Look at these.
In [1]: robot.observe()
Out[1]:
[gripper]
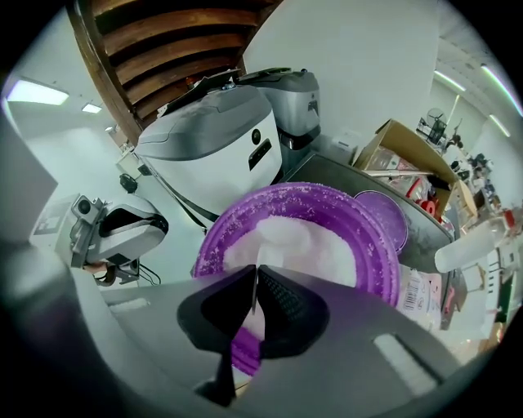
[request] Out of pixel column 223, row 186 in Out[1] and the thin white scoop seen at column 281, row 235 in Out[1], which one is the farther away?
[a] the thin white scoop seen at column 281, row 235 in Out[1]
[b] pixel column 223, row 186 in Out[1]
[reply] [b]
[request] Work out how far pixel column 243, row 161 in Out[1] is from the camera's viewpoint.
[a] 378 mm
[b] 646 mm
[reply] [a]
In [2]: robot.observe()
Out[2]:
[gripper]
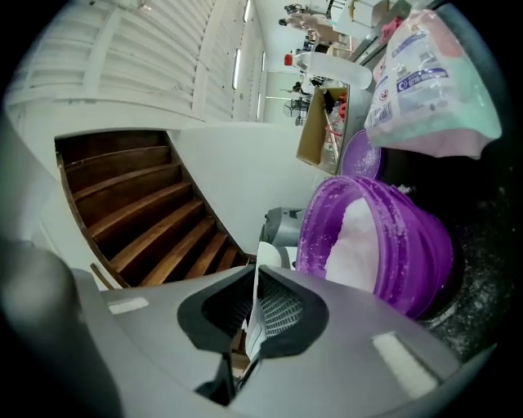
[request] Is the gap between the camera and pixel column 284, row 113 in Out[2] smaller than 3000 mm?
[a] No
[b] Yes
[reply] [a]
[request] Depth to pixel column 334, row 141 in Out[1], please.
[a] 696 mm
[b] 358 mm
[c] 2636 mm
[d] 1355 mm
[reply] [a]
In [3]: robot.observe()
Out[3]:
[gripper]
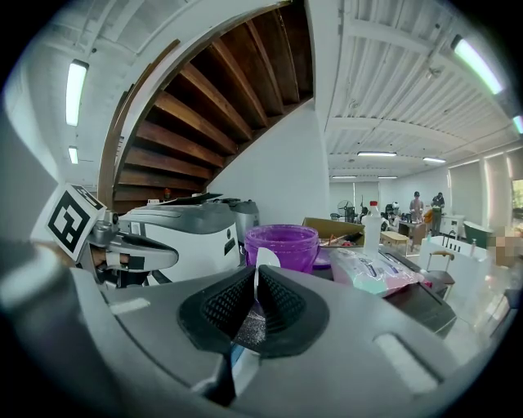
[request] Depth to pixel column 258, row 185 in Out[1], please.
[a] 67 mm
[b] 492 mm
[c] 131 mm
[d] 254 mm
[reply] [b]
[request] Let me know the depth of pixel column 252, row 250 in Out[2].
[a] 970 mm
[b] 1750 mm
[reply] [b]
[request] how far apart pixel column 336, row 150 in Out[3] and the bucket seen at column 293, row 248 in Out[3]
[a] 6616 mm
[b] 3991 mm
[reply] [b]
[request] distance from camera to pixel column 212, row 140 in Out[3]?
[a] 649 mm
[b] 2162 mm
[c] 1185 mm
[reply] [c]
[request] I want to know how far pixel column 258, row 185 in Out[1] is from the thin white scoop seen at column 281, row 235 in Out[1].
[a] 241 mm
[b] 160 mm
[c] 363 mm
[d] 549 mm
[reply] [c]
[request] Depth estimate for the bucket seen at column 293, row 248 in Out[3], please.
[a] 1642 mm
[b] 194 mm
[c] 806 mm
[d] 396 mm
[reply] [b]
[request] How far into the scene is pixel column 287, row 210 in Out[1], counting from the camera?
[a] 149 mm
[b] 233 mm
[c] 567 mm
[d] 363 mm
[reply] [a]
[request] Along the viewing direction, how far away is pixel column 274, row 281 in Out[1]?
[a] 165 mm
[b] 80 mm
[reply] [b]
